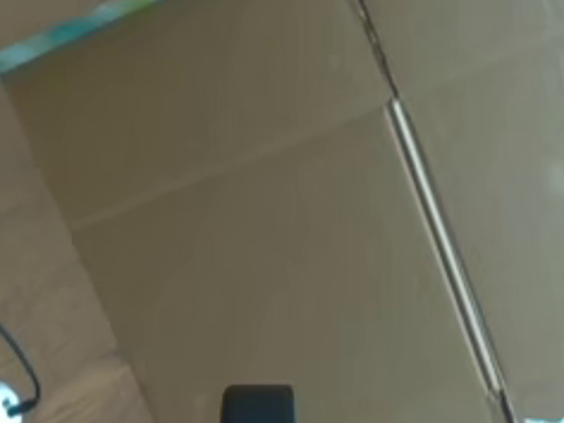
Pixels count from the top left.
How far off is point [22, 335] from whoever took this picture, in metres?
0.800 m
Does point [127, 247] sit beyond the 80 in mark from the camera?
no
